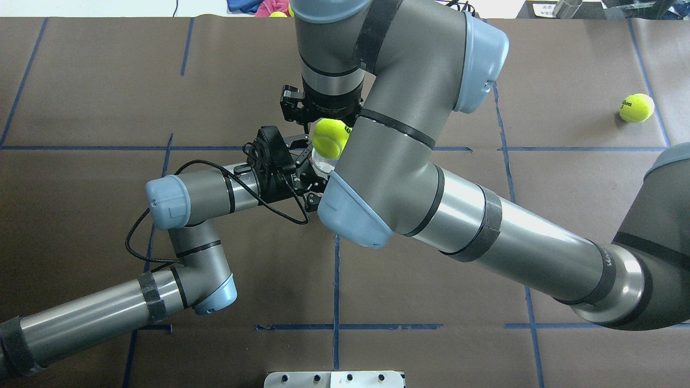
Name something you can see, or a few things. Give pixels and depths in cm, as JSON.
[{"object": "pink cloth", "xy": [268, 7], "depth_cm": 115.9}, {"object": "blue cloth", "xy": [250, 6], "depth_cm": 117.2}]
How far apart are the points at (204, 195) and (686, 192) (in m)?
0.596
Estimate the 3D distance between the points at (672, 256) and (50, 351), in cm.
78.4
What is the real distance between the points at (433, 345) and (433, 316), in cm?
5.5
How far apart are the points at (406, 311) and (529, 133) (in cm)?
52.4
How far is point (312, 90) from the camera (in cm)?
44.6
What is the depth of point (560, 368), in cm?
73.3
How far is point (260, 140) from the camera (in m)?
0.554
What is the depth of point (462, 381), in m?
0.723
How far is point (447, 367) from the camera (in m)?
0.732
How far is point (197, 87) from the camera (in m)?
0.954
